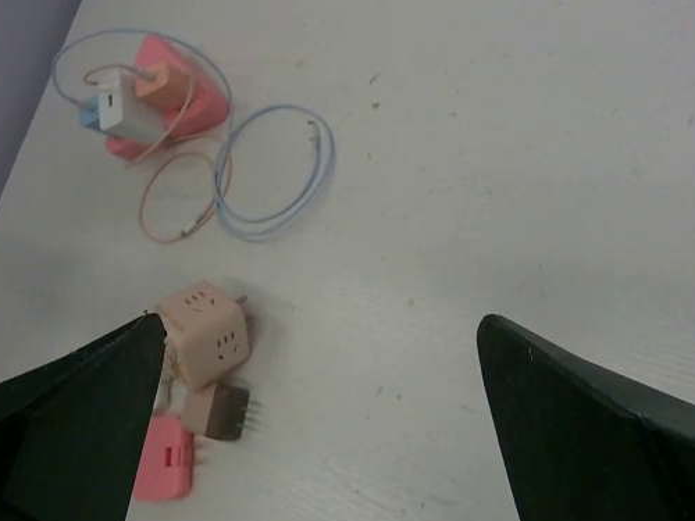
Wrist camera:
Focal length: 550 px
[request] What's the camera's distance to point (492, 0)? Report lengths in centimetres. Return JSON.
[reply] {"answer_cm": 43.2}
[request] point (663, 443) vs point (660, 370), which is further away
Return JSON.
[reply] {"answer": "point (660, 370)"}
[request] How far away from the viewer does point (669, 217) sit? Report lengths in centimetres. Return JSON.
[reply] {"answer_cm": 32.5}
